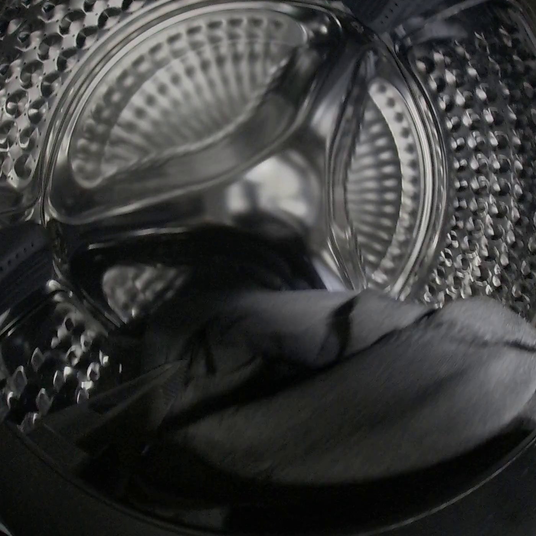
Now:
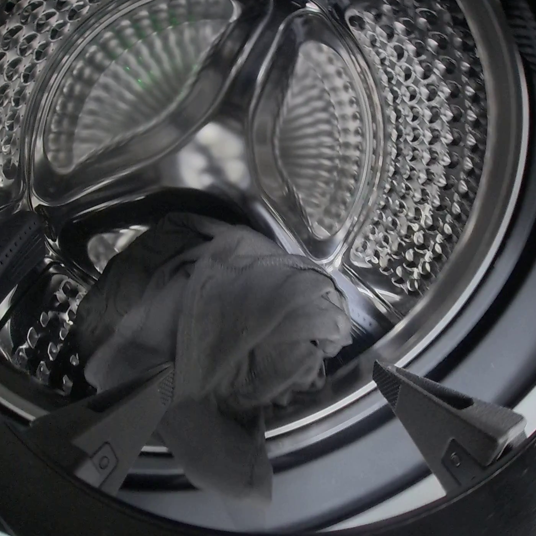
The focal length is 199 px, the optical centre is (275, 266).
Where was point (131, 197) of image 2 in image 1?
[164, 229]
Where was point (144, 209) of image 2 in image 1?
[176, 246]
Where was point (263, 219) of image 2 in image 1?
[317, 272]
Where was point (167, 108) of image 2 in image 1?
[223, 127]
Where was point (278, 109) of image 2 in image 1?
[347, 147]
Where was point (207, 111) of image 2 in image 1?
[275, 141]
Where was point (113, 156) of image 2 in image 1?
[149, 175]
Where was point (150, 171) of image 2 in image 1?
[193, 201]
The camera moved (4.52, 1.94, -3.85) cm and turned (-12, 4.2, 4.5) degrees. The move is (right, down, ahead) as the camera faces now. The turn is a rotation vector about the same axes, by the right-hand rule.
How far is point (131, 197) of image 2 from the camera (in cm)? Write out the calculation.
In image 1: (164, 229)
Lens distortion: too large to triangulate
Depth ≈ 18.7 cm
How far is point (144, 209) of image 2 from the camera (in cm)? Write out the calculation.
In image 1: (176, 246)
Lens distortion: too large to triangulate
Depth ≈ 20.1 cm
